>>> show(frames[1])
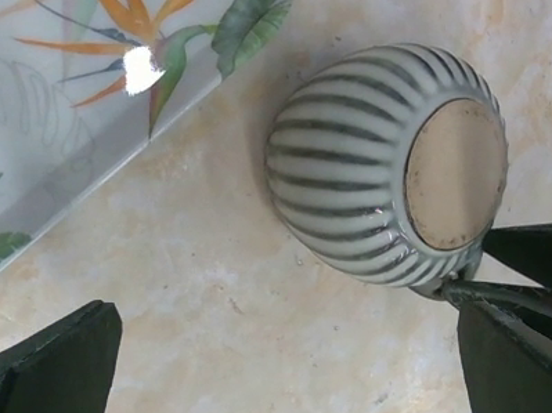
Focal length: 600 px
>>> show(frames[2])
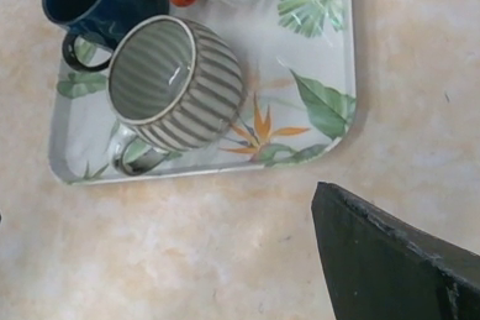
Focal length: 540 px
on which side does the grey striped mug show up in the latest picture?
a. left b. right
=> a
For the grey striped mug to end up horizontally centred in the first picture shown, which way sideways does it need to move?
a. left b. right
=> a
